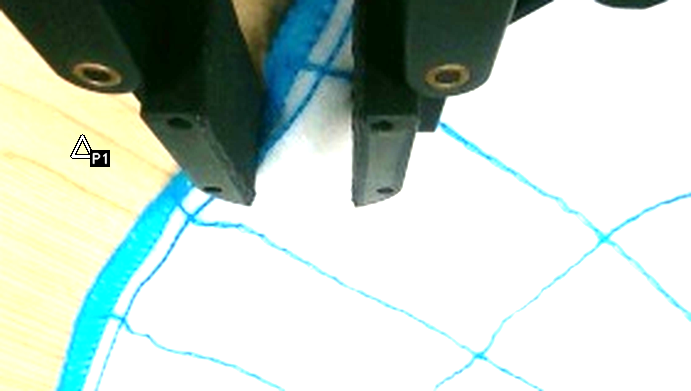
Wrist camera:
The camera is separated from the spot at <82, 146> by 119 mm.
